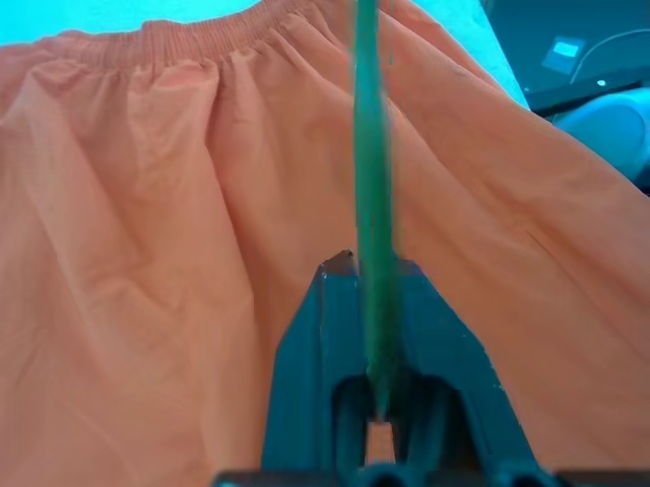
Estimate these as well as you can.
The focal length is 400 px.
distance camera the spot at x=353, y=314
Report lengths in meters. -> It's about 0.070 m away.
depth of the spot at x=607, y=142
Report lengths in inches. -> It's roughly 13.7 in from the lens.
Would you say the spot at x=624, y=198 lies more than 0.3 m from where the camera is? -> no
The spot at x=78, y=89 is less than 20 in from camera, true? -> yes
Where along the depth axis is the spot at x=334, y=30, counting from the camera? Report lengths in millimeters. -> Around 243 mm.
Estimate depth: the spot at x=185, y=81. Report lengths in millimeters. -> The spot at x=185, y=81 sits about 245 mm away.
